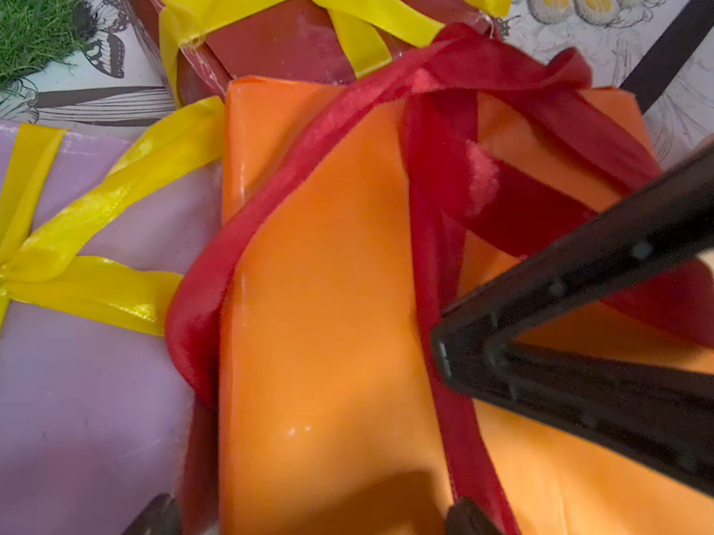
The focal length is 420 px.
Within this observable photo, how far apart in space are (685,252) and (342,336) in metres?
0.065

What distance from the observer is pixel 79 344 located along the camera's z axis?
0.117 m

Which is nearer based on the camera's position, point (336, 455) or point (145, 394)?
point (336, 455)

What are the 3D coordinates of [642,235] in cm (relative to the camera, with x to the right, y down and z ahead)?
(4.5, -0.5, 7.3)

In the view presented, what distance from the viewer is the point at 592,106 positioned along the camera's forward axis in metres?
0.144

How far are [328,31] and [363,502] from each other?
0.559 ft

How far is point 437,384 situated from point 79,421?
0.100 meters

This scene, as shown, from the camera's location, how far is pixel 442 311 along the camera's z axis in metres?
0.109

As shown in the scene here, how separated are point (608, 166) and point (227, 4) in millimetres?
152

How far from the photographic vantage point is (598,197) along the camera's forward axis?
13.7 cm

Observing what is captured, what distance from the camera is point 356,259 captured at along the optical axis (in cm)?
11.0

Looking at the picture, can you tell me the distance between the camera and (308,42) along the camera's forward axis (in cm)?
17.8

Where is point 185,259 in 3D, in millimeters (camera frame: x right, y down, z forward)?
(-56, -2, 131)

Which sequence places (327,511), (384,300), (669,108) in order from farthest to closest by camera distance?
(669,108)
(384,300)
(327,511)

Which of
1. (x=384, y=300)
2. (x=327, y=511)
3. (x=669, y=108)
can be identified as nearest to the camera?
(x=327, y=511)

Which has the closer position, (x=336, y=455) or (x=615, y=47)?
(x=336, y=455)

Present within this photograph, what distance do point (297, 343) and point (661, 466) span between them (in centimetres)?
7.4

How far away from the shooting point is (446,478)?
9.6 cm

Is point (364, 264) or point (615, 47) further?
point (615, 47)

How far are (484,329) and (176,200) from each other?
10.2 cm

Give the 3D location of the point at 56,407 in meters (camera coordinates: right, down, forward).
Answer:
(-0.087, 0.038, 0.111)

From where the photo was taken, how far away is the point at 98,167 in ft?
0.450

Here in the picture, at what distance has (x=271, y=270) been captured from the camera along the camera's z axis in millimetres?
103
